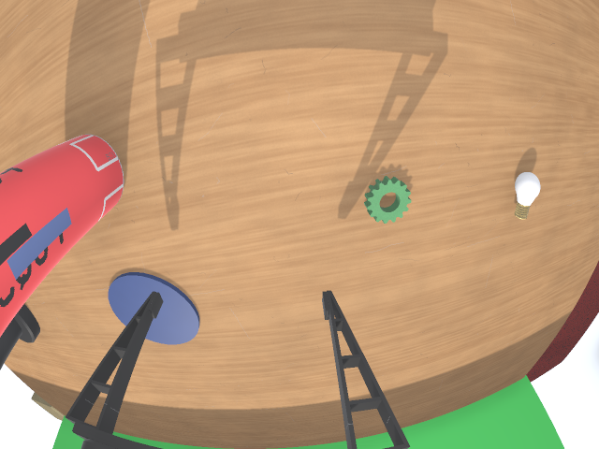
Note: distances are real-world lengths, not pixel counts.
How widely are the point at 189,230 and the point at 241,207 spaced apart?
3.9 centimetres

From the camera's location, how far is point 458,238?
7.14 inches

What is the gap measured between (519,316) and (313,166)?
1.092 feet

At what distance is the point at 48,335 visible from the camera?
0.736 ft

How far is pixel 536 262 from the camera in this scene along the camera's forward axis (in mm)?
207

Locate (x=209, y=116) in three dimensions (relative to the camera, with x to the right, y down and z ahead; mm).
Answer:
(-48, -58, 131)

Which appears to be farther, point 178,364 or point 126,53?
point 178,364

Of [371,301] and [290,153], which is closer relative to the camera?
[290,153]

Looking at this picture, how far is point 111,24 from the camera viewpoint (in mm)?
96

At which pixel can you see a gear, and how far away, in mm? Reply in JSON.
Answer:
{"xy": [392, 209], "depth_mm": 160}

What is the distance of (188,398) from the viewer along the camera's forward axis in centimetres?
28.4

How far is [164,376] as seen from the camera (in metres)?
0.25

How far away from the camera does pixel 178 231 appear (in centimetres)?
16.3

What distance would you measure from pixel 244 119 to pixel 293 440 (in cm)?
51.8

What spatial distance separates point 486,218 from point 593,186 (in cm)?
18.3

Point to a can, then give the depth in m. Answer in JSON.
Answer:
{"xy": [51, 211], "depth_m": 0.078}

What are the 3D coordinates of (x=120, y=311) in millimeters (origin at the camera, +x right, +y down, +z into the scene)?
(-158, 77, 194)

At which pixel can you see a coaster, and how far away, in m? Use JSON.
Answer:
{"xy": [172, 314], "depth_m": 0.196}

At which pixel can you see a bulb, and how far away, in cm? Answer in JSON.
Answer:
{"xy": [525, 193], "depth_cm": 14.6}

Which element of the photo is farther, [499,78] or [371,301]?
[371,301]

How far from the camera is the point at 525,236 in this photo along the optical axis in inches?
7.38
